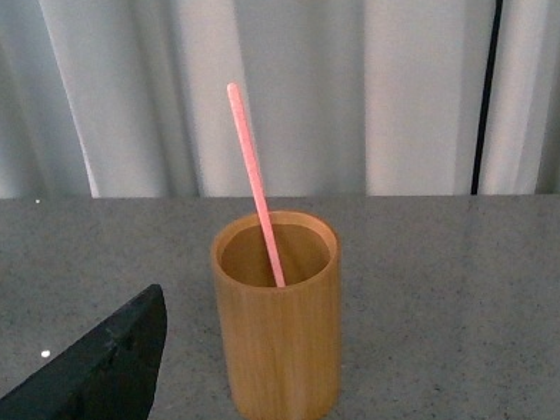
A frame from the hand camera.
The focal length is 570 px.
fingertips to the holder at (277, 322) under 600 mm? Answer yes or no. yes
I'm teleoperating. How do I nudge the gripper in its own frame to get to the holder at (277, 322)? left: 47 mm, then down: 173 mm, then forward: 170 mm
